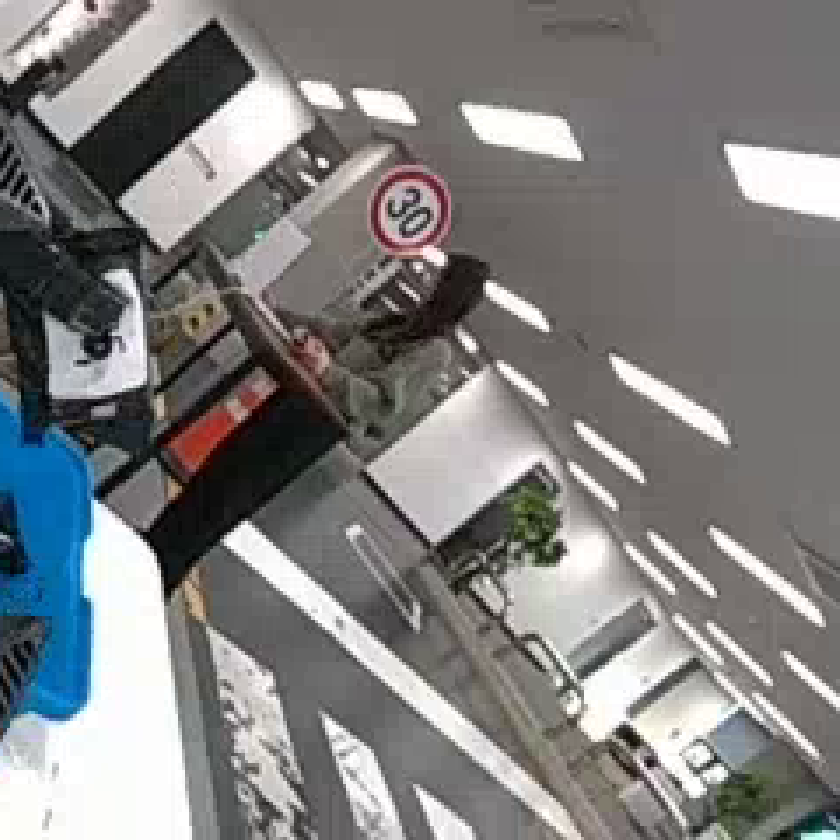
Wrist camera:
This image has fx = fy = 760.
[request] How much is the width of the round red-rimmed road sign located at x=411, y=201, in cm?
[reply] I'd say 41.1 cm.
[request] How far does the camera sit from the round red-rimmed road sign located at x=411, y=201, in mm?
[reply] The depth is 4021 mm.
